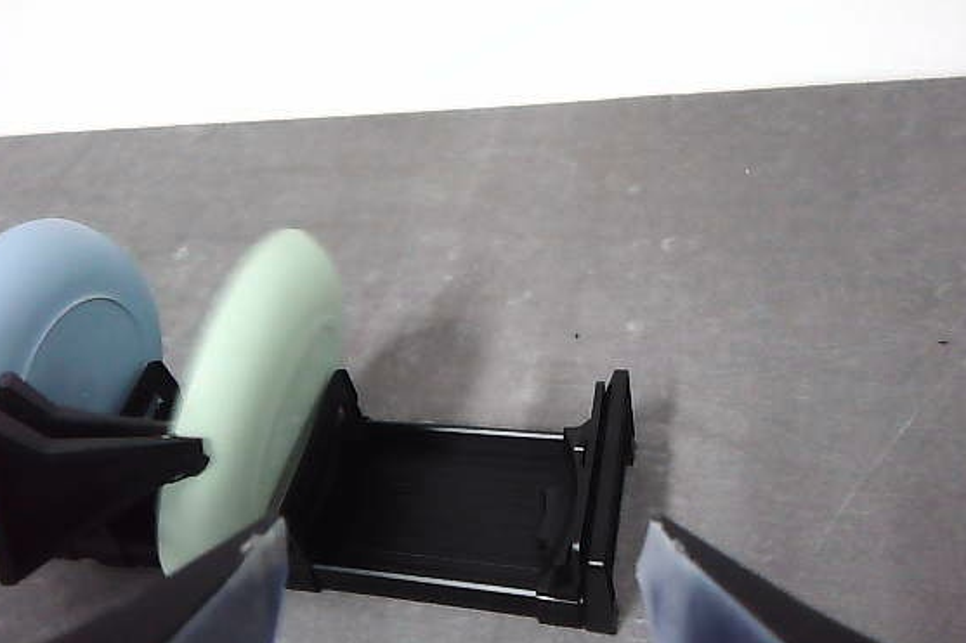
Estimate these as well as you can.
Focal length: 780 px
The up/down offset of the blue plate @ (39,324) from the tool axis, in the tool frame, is 4.2 centimetres down.
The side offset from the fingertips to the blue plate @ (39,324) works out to 21.2 centimetres left.
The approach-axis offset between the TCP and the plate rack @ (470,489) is 30.7 centimetres.
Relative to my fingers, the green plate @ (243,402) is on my left.
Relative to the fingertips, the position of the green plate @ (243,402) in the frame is higher.
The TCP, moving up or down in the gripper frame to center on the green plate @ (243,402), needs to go 5.4 centimetres down.
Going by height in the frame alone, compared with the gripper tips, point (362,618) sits lower.
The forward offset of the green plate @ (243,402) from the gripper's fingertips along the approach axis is 18.8 centimetres.
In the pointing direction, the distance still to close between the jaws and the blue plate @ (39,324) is 25.9 centimetres.
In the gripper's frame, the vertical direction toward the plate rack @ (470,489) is down.
